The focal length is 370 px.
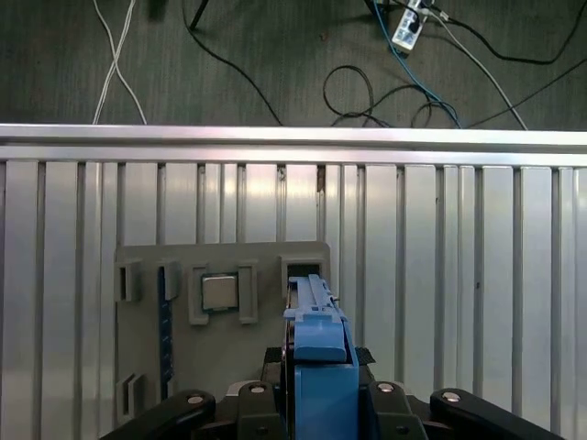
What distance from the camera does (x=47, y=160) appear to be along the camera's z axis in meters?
0.36

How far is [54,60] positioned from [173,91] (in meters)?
0.42

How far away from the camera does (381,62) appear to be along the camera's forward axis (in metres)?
1.23

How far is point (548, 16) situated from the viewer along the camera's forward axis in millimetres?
1245

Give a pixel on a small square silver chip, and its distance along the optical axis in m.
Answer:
(221, 292), 0.344 m

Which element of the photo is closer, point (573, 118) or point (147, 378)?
point (147, 378)

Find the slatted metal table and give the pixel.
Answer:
(459,275)

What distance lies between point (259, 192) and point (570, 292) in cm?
33.3

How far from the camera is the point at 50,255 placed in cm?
36.0

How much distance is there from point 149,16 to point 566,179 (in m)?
1.32

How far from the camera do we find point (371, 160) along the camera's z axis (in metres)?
0.37

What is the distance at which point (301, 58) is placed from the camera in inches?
48.12

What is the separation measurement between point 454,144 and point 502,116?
1069mm

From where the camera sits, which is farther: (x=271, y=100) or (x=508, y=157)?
(x=271, y=100)

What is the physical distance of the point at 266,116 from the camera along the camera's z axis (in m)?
1.22

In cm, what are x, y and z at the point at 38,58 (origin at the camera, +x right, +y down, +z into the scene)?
(-85.5, -56.3, 121.9)

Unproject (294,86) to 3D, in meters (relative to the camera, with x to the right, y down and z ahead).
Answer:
(0.012, -0.463, 1.223)

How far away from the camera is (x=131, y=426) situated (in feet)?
0.31
